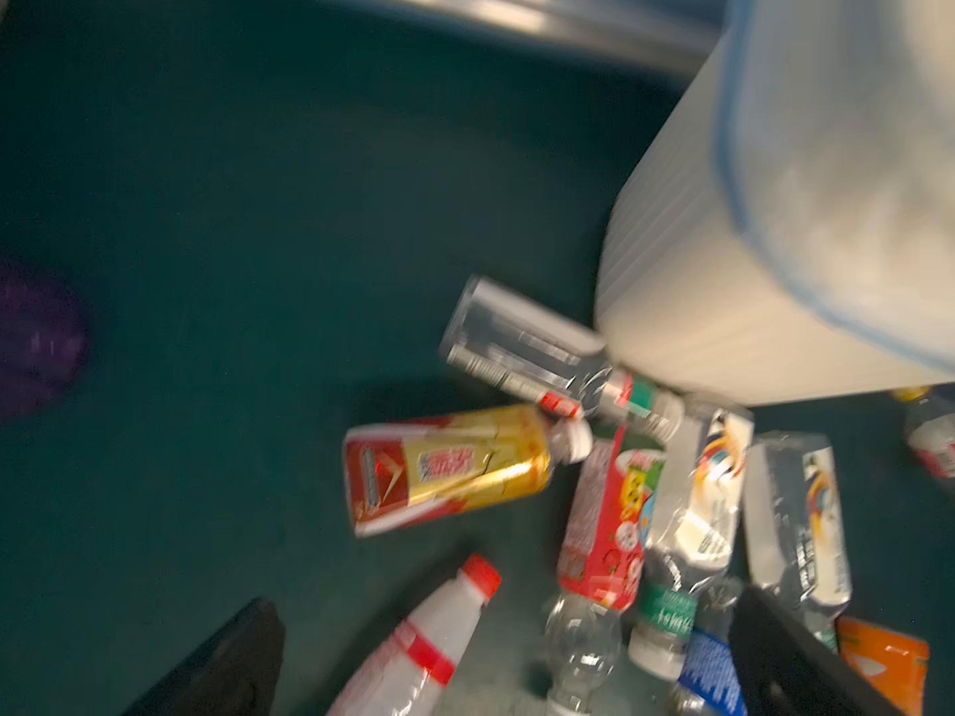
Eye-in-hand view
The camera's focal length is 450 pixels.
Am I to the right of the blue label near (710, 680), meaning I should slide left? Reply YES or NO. NO
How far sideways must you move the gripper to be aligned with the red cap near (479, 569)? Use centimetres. 1.6 centimetres to the left
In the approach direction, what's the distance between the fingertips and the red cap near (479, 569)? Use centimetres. 16.4 centimetres
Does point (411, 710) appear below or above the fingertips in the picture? below
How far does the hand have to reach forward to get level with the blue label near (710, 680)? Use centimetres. 12.8 centimetres
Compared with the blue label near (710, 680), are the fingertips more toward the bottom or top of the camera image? top
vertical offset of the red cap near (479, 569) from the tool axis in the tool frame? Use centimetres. 19.8 centimetres down
